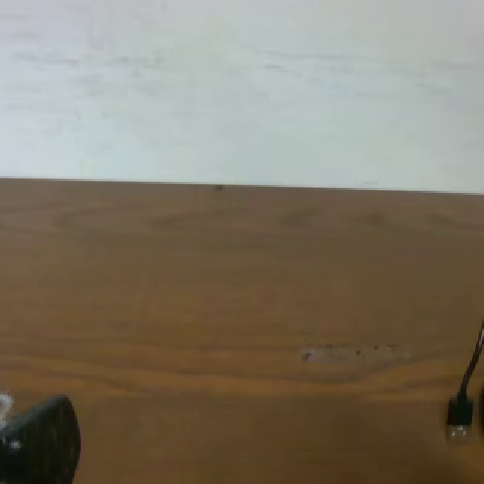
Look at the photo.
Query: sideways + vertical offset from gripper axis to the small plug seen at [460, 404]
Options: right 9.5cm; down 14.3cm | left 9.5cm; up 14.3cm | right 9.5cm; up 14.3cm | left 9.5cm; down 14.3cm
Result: right 9.5cm; down 14.3cm
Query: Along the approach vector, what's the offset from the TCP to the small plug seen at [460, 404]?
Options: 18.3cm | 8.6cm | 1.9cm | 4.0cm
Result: 18.3cm
